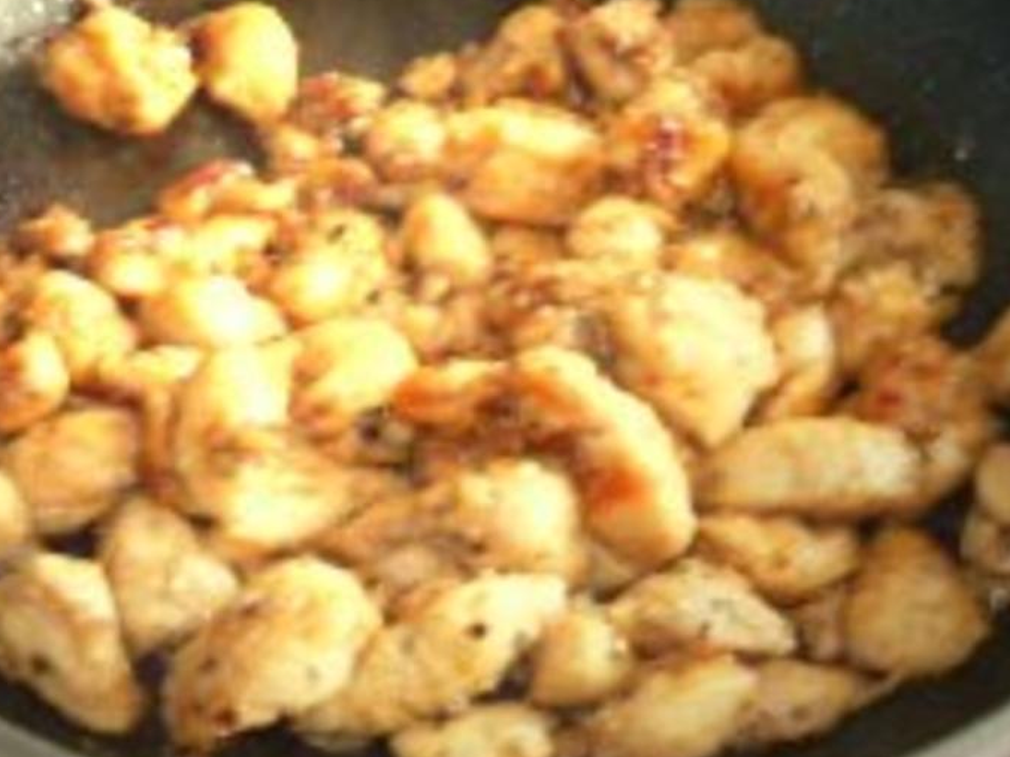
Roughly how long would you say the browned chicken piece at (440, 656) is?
4.4cm

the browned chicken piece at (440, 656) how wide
1.8cm

